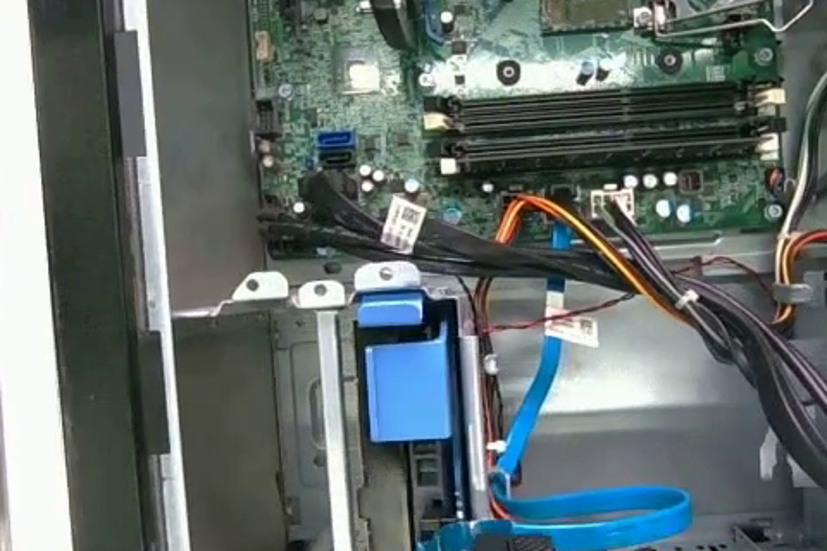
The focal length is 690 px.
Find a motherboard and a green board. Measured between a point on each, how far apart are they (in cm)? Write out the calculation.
Motherboard: at (462, 49), depth ≈ 32.0 cm
Green board: at (328, 74), depth ≈ 32.2 cm
Offset in the image plane ≈ 6.4 cm
Depth offset = 32.2 - 32.0 = 0.2 cm
Straight-line distance = √(offset in the image plane² + depth offset²) = √(6.4² + 0.2²) = 6.4 cm
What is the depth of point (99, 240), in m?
0.168
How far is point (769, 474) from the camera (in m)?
0.279
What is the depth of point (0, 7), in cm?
34.5
